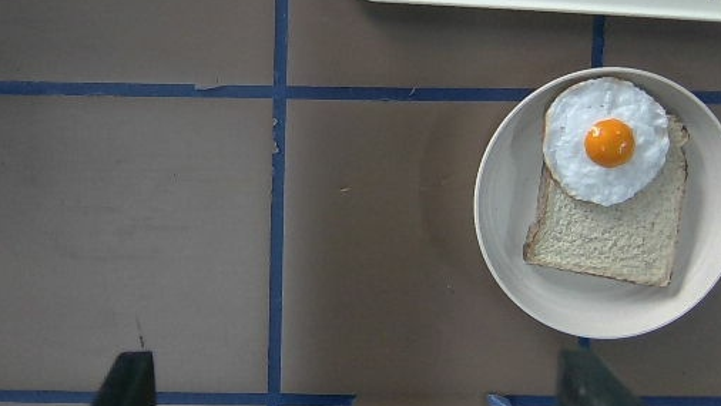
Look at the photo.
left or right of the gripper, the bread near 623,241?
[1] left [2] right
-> 2
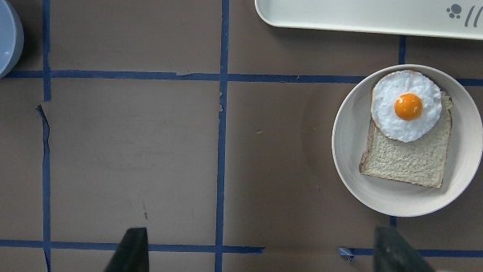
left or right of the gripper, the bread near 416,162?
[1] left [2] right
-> 2
